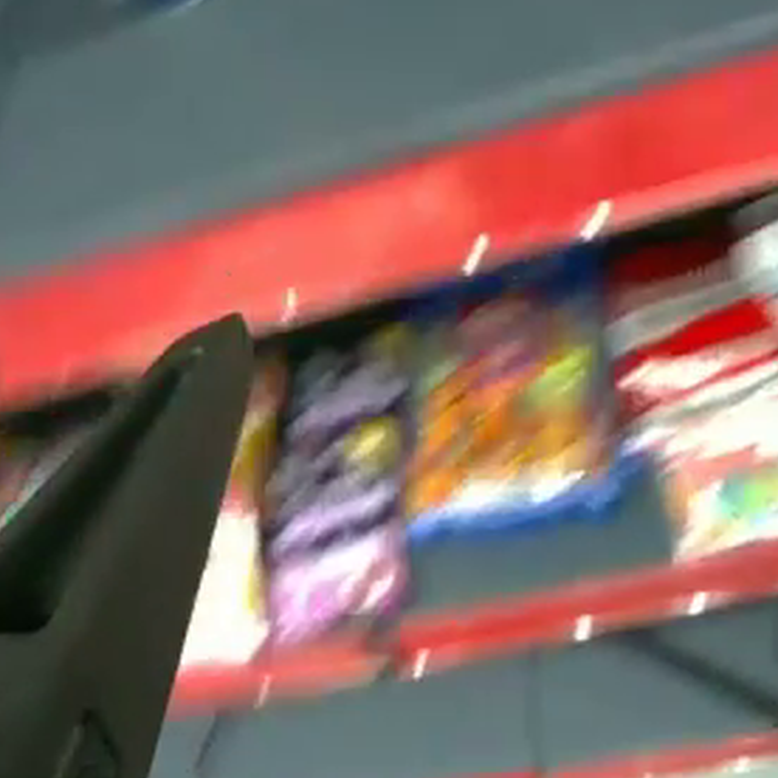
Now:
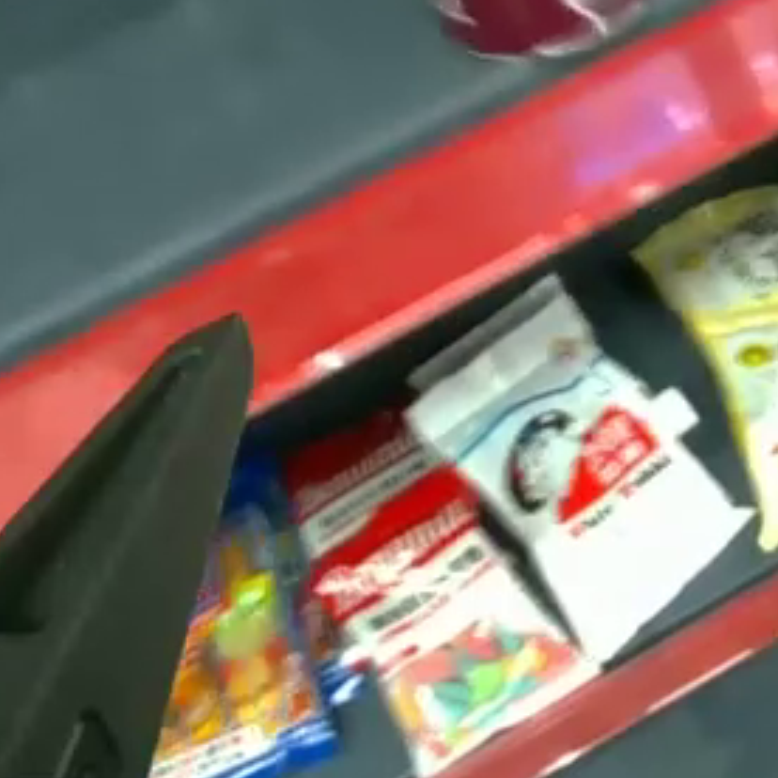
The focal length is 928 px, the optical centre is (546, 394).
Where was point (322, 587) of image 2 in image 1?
[629, 376]
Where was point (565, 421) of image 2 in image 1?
out of view
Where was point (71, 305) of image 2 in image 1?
[654, 61]
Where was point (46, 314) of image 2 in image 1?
[632, 64]
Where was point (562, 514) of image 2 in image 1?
out of view
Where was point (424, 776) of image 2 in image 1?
[684, 554]
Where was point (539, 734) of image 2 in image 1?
out of view
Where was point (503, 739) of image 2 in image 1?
[760, 545]
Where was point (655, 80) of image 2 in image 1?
out of view
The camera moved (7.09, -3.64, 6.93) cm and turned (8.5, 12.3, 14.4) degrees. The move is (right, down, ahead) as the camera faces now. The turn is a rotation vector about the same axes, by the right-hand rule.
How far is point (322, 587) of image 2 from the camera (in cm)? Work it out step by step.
Same point in image 1: (629, 376)
Lens distortion: small
Corrected for the turn = (629, 376) rotated by (-8.5, -12.3, -14.4) degrees = (441, 518)
Disparity in x = 441 - 322 = 119 px
Pixels from centre = 441 - 546 = -105 px
Depth = (focal length * move right - pixels from centre * move ahead) / disparity = (928 * 7.09 - (-105) * 6.93) / 119 = (6579.52 - (-727.65)) / 119 = 7307.17 / 119 = 61.4 cm
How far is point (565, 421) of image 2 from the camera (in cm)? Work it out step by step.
Same point in image 1: out of view, so can't triangulate
Depth ≈ 62.2 cm
